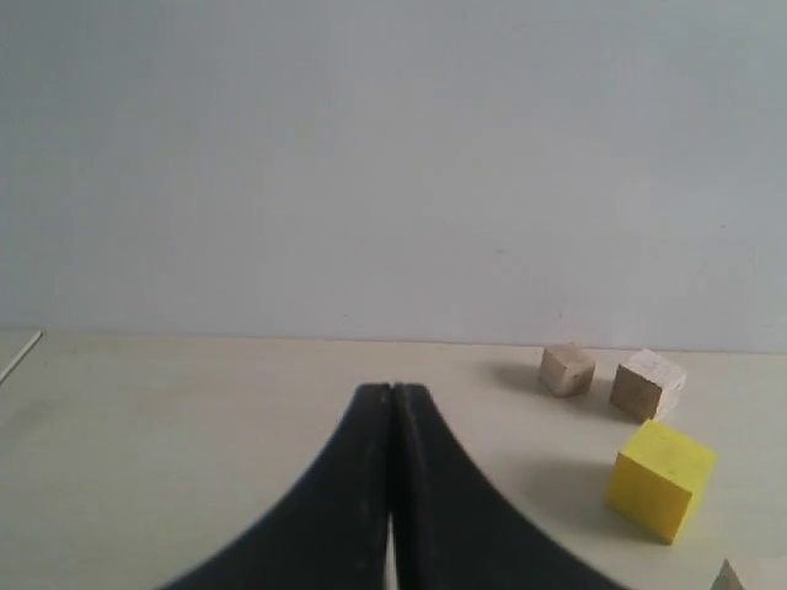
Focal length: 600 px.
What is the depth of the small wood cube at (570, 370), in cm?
62.3
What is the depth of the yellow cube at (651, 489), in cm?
49.9
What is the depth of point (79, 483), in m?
0.515
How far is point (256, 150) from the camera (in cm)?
61.0
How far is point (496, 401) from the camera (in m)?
0.637
